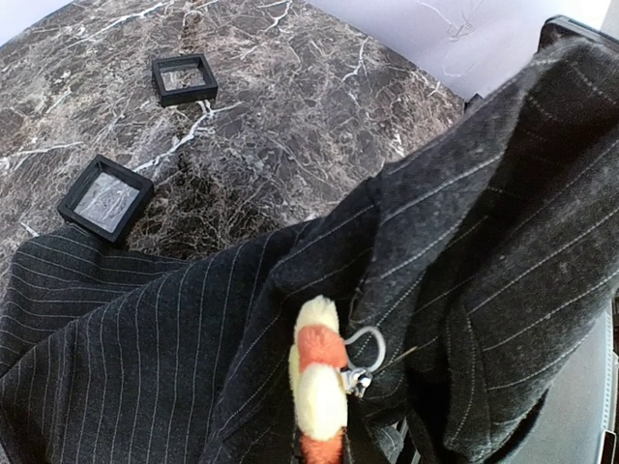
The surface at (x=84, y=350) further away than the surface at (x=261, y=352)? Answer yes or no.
yes

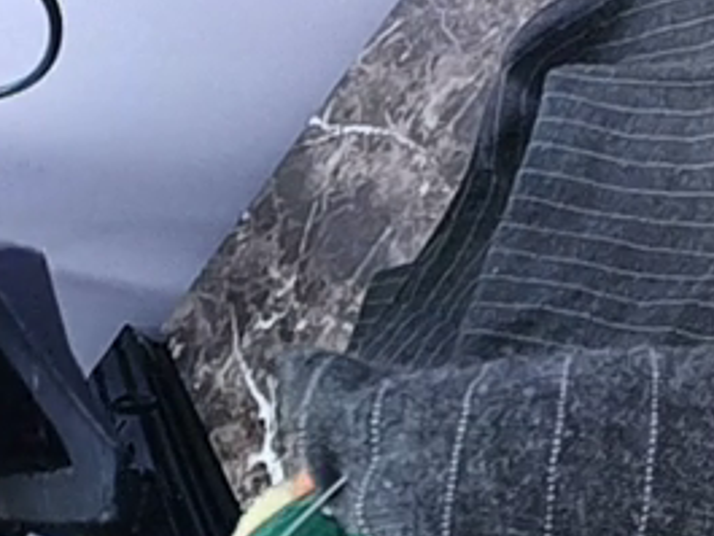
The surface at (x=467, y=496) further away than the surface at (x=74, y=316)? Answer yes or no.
no

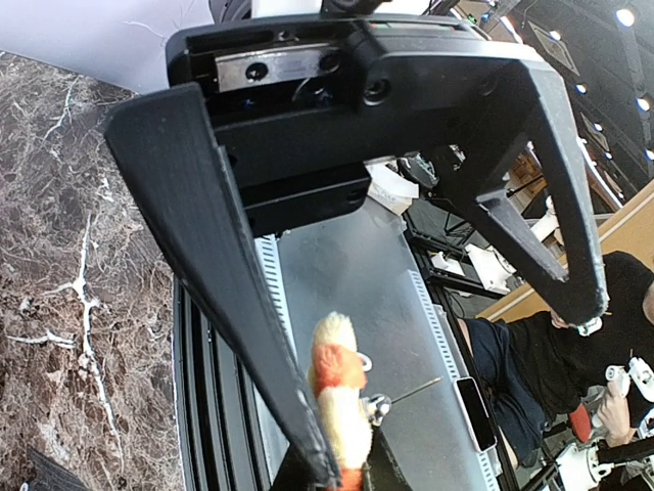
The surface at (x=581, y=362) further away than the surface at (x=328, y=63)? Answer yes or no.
yes

